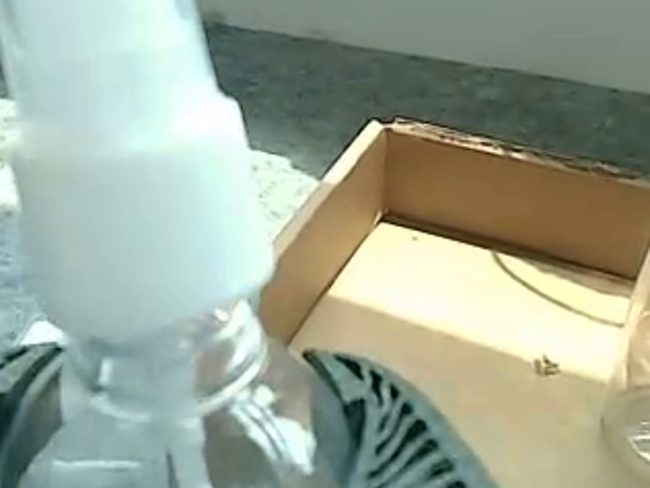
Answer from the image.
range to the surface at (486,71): 0.47 meters
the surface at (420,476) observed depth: 0.10 meters
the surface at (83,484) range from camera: 0.10 meters
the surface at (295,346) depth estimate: 0.31 meters
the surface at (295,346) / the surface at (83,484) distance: 0.21 meters
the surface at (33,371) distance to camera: 0.11 meters
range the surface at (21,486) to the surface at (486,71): 0.40 meters
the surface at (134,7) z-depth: 0.09 meters
